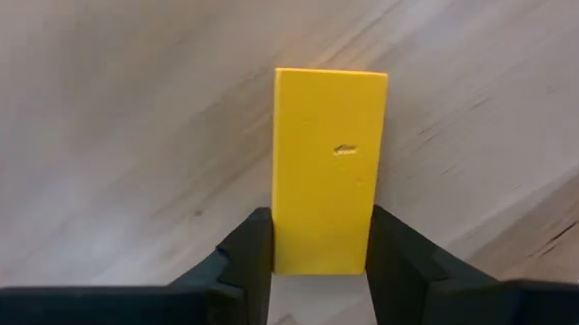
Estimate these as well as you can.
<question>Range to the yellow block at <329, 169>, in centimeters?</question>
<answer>8.9 centimeters.</answer>
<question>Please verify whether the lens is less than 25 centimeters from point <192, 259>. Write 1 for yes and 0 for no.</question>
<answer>1</answer>
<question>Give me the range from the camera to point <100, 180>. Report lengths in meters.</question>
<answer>That's 0.103 meters.</answer>
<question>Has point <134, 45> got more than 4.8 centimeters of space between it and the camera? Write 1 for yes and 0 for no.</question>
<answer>1</answer>
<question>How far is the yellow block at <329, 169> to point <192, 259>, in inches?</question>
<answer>2.3 inches or so.</answer>
